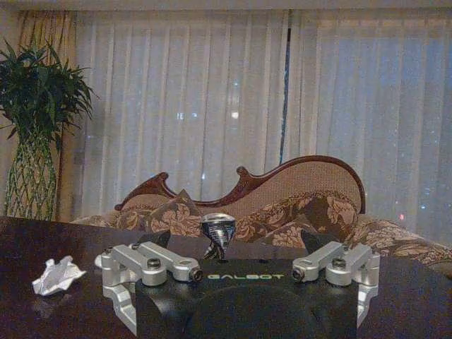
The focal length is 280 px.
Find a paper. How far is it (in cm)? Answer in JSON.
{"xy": [58, 275], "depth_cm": 37.7}
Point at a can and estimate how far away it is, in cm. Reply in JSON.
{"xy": [217, 231], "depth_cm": 39.5}
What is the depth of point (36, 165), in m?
1.943
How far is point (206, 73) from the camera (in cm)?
257.4
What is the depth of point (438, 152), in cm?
232.0
